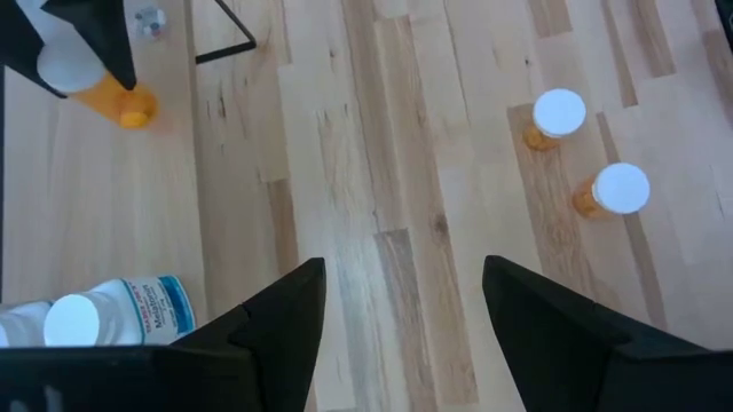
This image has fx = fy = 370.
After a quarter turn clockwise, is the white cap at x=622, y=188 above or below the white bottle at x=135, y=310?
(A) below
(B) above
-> A
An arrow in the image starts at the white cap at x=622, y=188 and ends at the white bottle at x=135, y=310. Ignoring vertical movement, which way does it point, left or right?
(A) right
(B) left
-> B
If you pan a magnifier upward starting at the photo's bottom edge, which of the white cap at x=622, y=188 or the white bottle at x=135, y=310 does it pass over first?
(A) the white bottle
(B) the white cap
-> A
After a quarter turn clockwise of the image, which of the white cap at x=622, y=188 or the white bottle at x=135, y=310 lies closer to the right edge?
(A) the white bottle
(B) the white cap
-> B
